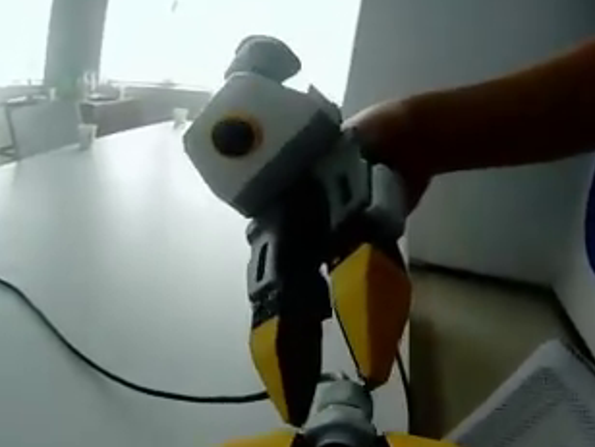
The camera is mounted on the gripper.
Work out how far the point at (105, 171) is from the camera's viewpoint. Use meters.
1.063 meters

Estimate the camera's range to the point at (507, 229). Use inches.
90.6 inches

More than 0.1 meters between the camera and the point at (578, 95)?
Yes

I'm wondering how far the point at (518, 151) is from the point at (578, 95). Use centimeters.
6.4 centimeters

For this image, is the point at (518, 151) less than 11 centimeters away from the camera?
No

